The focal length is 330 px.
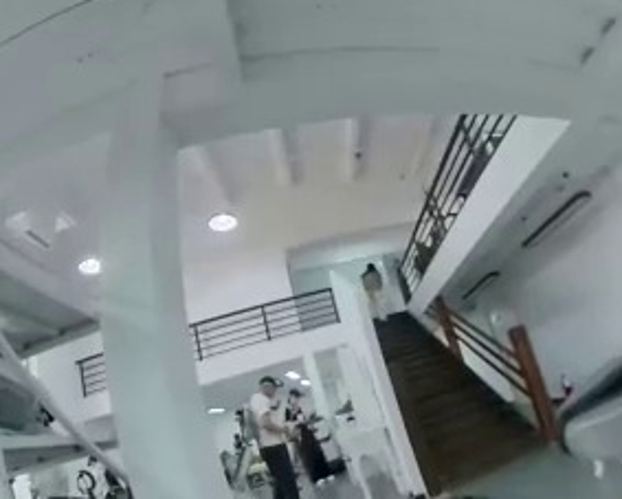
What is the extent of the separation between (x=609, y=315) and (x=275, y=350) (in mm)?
5490

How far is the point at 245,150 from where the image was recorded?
6.63 meters

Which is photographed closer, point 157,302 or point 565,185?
point 157,302

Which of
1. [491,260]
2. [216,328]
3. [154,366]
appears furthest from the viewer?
[216,328]

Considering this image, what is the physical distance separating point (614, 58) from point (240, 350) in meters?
6.56

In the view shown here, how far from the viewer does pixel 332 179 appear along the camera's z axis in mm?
7696

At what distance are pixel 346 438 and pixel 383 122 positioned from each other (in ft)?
18.08

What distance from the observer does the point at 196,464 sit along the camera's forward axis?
38.75 inches

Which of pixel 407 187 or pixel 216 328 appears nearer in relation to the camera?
pixel 216 328

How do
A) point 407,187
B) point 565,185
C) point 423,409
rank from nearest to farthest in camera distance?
point 565,185
point 423,409
point 407,187

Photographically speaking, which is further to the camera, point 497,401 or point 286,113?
point 497,401

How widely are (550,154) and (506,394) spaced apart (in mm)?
3151

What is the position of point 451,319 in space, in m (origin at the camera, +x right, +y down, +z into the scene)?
(2.175, 1.070, 4.831)

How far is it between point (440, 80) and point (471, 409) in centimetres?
349.8

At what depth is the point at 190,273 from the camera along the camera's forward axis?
23.595 ft

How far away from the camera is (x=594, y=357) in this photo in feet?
9.35

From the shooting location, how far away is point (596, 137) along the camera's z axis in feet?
7.24

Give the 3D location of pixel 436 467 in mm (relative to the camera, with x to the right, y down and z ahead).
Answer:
(1109, 2144, 2639)

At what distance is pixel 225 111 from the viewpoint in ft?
5.33

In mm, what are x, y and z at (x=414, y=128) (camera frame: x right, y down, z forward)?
(1888, -2475, 6478)

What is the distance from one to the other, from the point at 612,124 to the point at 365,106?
218.1cm

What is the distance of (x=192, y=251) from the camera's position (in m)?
7.38

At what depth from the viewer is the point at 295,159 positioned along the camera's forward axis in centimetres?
705.1
